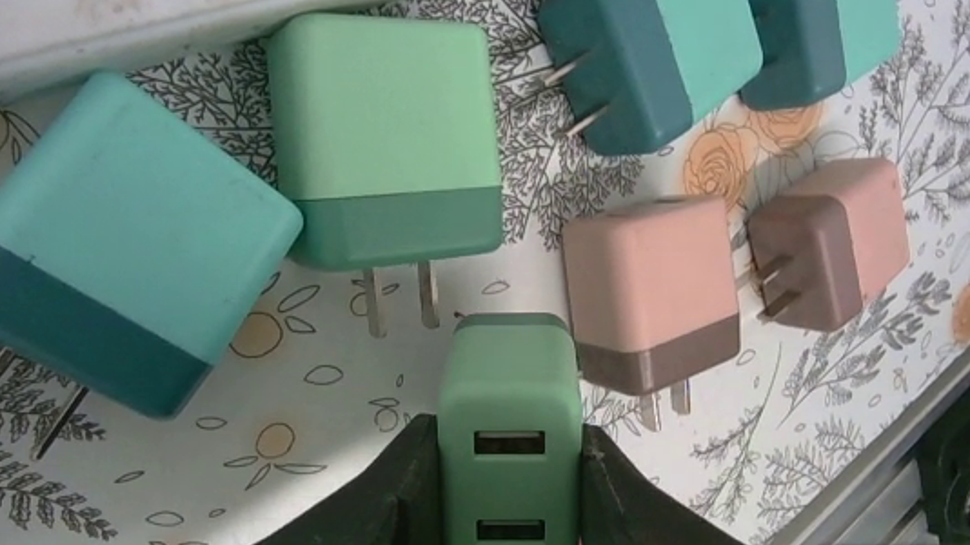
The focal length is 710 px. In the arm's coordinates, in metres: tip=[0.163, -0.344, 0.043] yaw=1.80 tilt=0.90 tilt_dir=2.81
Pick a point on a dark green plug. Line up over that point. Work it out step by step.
Dark green plug: pixel (509, 435)
Where the gripper would land: (435, 404)
Gap right in the picture ~ -0.014 m (measured in the arm's xy plane; from this camera angle, the point appears right of the landing spot)
Gap up in the picture ~ 0.006 m (measured in the arm's xy plane; from this camera angle, the point appears below the landing spot)
Picture right, in the arm's axes = (cos(yaw), sin(yaw)) = (cos(1.80), sin(1.80)) = (-0.227, 0.974)
Picture up, in the arm's axes = (-sin(yaw), cos(yaw)) = (-0.974, -0.227)
Move = gap right * picture right + gap up * picture up = -0.014 * (-0.227, 0.974) + 0.006 * (-0.974, -0.227) = (-0.003, -0.015) m
Goal = tip + move = (0.163, -0.344) + (-0.003, -0.015) = (0.160, -0.359) m
Distance to move = sqrt((-0.003)**2 + (-0.015)**2) = 0.015 m
Already lined up (within 0.02 m)? 0.015 < 0.02, so yes
